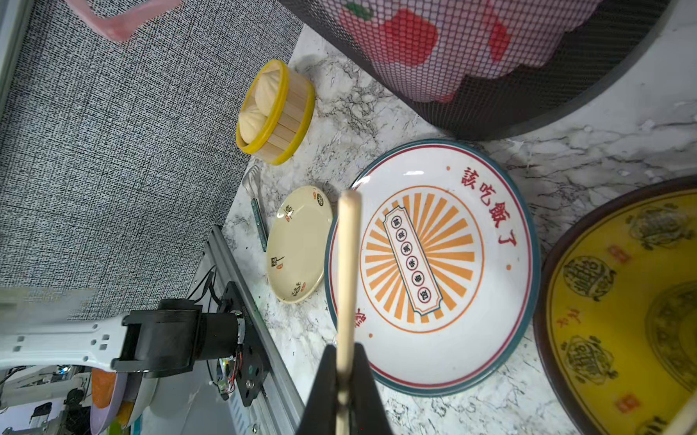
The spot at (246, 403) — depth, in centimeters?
Approx. 36.8 cm.
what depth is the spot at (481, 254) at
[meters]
Approx. 0.204 m.
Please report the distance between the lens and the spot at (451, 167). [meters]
Approx. 0.229 m.
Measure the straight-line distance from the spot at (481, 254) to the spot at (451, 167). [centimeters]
Approx. 7.3 cm.
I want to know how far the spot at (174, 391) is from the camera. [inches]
Approx. 23.0 in.
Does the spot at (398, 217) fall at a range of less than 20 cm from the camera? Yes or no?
No.
